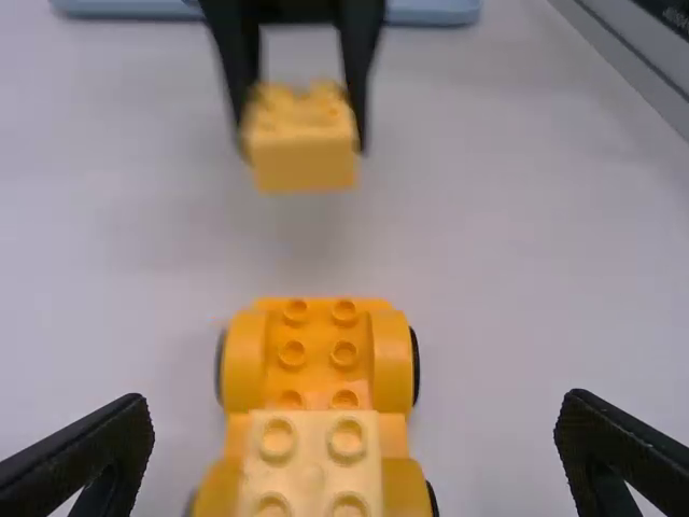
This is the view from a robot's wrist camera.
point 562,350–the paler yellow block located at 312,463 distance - 11.4cm
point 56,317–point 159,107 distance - 16.0cm
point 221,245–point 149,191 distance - 5.8cm
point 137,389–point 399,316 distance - 9.5cm
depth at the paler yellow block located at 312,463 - 9.6cm
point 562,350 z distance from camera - 16.3cm
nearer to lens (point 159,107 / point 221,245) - Point 221,245
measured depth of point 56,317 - 16.3cm
